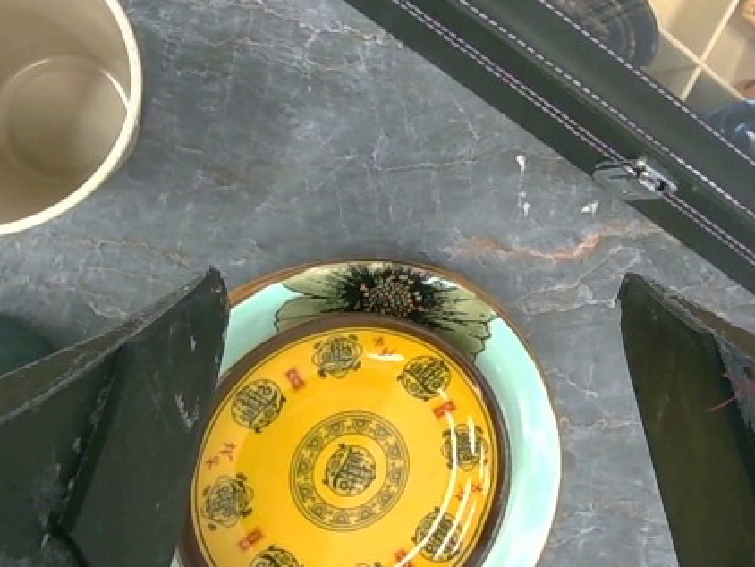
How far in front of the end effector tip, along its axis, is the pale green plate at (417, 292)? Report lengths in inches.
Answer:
3.7 in
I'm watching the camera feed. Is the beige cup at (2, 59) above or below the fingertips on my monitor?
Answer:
Above
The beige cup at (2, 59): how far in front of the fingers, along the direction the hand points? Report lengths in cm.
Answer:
14.5 cm
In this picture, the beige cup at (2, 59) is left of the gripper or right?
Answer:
Left
